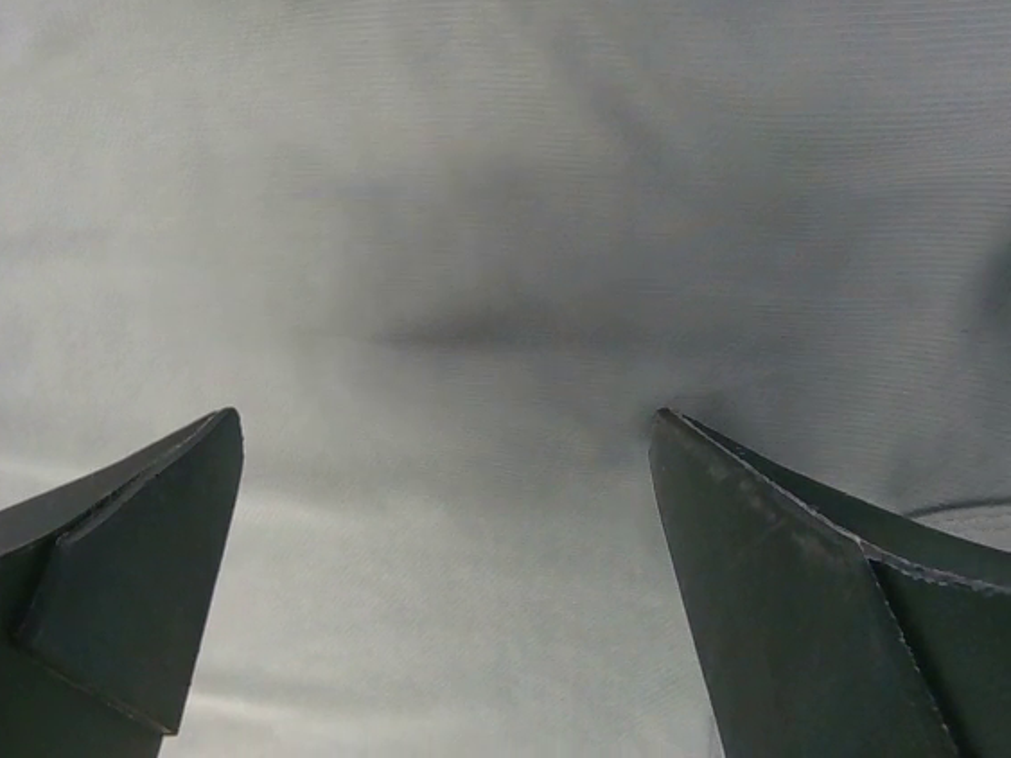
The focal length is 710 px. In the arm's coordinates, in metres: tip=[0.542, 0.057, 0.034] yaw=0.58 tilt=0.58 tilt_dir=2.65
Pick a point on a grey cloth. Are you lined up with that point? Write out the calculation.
Grey cloth: at (439, 184)
Spot straight below the gripper: (468, 387)
Gap right in the image ≈ -0.005 m
Gap up in the image ≈ 0.047 m
Image right, in the arm's axes = (cos(yaw), sin(yaw)) = (cos(0.58), sin(0.58)) = (0.836, 0.548)
Image up, in the arm's axes = (-sin(yaw), cos(yaw)) = (-0.548, 0.836)
Move = gap right × image right + gap up × image up = -0.005 × (0.836, 0.548) + 0.047 × (-0.548, 0.836) = (-0.030, 0.037) m
Goal = tip + move = (0.542, 0.057) + (-0.030, 0.037) = (0.512, 0.094) m
Distance to move = √((-0.030)² + 0.037²) = 0.048 m
Lined up (within 0.02 m)? 0.048 ≥ 0.02, so no
